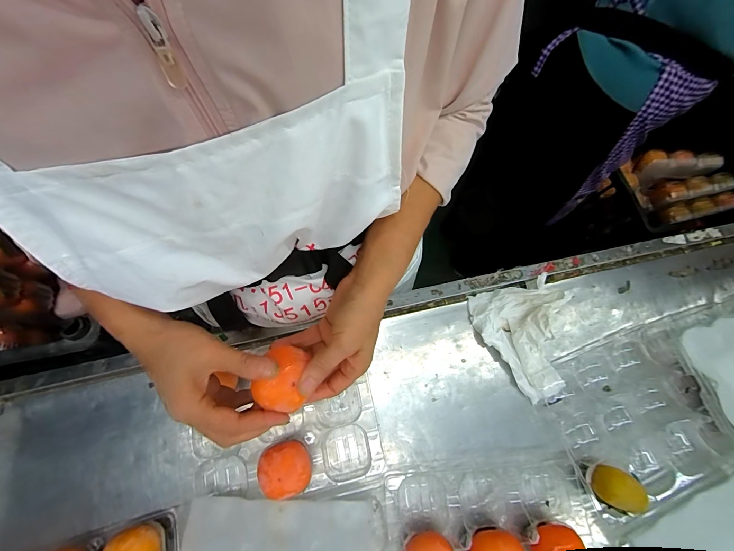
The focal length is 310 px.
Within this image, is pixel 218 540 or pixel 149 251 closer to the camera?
pixel 149 251

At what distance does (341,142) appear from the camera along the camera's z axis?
0.552 ft

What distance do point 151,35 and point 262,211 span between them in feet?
0.292

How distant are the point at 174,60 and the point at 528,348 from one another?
436 mm

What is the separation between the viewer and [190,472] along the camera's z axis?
355mm

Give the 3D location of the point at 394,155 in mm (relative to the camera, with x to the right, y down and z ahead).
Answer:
(18, -76, 198)

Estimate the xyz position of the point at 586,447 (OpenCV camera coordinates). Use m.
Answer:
(0.275, 0.216, 0.389)

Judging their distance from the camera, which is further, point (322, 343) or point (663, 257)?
point (663, 257)

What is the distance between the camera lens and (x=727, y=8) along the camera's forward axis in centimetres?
38.0

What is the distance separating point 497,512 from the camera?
347mm

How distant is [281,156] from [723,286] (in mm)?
638

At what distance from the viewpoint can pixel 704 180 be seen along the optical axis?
74.8cm

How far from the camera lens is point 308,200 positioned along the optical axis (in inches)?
7.31

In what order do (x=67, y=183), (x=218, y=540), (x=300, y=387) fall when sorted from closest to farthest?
(x=67, y=183) → (x=300, y=387) → (x=218, y=540)

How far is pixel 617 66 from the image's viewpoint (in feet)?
1.515

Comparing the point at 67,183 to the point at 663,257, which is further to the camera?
the point at 663,257

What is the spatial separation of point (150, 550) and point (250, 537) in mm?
96

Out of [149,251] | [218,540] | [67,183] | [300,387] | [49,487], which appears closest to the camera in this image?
[67,183]

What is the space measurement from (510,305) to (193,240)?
385mm

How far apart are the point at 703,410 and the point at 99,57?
0.611 m

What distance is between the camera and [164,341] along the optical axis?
0.242 metres

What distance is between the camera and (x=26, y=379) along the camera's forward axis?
1.179 ft

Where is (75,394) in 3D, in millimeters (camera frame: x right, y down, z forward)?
(-351, 144, 375)
